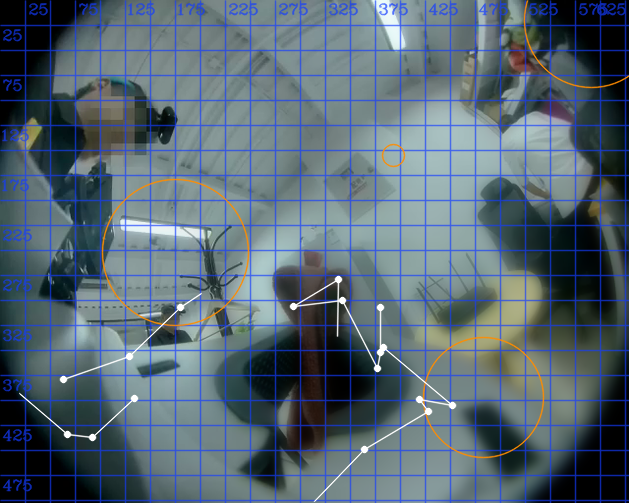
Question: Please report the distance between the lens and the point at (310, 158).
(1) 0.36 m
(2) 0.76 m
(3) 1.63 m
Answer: (3) 1.63 m

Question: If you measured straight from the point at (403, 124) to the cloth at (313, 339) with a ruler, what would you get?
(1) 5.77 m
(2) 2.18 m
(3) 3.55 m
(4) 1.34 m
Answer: (2) 2.18 m

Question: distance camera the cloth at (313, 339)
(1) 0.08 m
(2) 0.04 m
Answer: (1) 0.08 m

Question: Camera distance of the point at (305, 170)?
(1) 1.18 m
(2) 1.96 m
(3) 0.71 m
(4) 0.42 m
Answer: (2) 1.96 m

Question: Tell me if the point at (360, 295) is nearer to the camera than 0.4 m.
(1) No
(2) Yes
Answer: (1) No

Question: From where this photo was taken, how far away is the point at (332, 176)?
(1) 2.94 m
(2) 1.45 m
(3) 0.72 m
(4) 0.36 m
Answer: (2) 1.45 m

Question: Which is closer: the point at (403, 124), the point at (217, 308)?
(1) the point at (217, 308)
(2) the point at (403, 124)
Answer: (1) the point at (217, 308)

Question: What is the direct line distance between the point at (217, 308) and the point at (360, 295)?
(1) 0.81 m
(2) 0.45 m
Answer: (1) 0.81 m

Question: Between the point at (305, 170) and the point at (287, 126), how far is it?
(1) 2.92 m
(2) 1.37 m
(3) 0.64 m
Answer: (3) 0.64 m

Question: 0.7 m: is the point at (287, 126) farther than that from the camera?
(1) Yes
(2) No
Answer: (1) Yes

